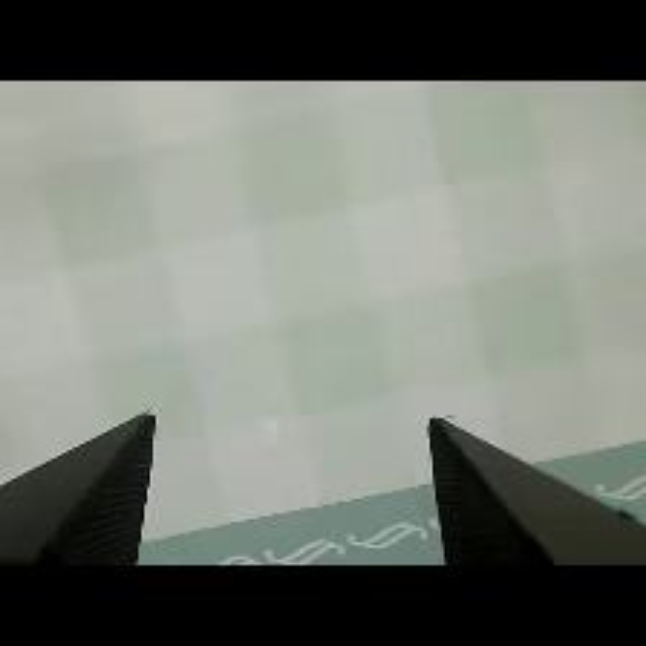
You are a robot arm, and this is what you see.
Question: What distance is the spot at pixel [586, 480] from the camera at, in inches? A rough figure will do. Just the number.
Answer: 11

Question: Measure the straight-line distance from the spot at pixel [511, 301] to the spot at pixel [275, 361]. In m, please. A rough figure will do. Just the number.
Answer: 0.10

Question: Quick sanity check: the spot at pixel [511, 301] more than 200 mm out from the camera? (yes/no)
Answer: Yes.

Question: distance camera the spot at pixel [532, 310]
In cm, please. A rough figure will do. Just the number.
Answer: 28

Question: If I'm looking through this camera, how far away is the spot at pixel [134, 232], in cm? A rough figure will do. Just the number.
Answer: 28

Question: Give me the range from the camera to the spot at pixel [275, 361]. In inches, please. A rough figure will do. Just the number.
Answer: 11

